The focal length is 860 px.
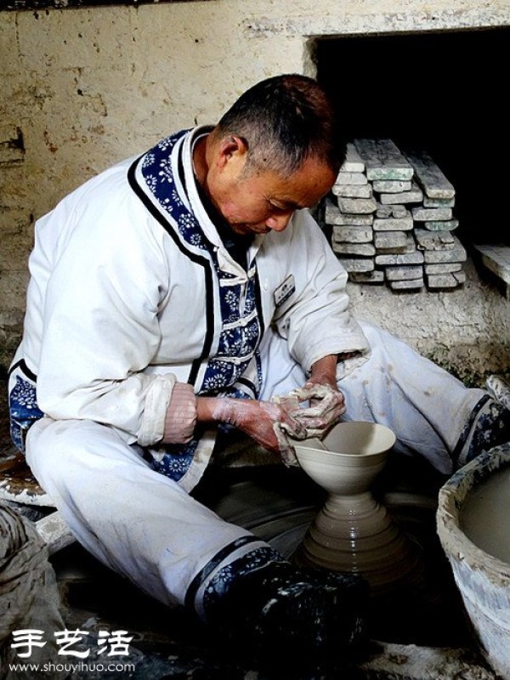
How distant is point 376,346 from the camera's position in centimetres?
316

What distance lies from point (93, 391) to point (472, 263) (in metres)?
2.33

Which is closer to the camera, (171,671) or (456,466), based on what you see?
(171,671)

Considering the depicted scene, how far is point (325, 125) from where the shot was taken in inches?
98.0

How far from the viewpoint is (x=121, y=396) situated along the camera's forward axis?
8.77 ft

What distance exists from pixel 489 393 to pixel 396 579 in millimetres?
718

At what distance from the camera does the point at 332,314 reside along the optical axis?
3.23m

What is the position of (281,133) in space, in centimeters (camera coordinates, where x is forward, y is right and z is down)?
(246, 8, -59)

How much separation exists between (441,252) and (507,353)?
23.6 inches

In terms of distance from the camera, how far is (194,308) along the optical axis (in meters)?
2.84

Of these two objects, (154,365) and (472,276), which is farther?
(472,276)

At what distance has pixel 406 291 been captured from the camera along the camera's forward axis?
4.12m

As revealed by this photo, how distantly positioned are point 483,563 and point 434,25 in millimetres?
2355

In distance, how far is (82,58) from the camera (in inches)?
144

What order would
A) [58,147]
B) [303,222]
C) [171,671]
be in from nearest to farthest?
[171,671], [303,222], [58,147]

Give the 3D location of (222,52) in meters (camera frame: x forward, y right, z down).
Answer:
(3.57, -0.14, -1.19)

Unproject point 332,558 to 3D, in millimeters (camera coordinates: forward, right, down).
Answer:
(2742, 248, 697)

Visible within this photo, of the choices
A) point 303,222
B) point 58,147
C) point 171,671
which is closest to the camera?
point 171,671

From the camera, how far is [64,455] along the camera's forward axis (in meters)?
2.55

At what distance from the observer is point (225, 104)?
3637 mm

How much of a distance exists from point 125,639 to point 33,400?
1.02m

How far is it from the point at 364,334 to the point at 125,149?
1.40 m

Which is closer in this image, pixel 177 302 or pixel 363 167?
pixel 177 302
